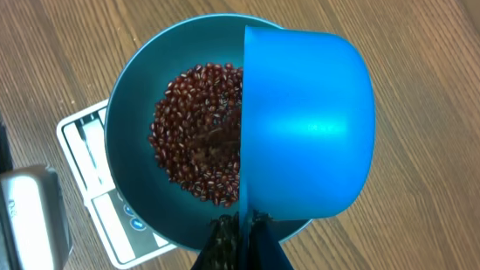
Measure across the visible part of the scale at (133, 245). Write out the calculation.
Actual size ≈ 15.2 cm
Edges: (77, 113), (145, 259)
Size in pixels = sqrt((145 - 77)^2 + (259 - 113)^2) = 161 px
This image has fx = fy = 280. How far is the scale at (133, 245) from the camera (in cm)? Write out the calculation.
Depth = focal length * actual size / size in pixels = 280 * 15.2 / 161 = 26.4 cm
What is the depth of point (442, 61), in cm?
33.6
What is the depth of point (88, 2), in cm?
29.2
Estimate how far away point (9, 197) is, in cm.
8.9
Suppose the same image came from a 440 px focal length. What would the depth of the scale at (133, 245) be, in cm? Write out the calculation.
Depth = focal length * actual size / size in pixels = 440 * 15.2 / 161 = 41.5 cm
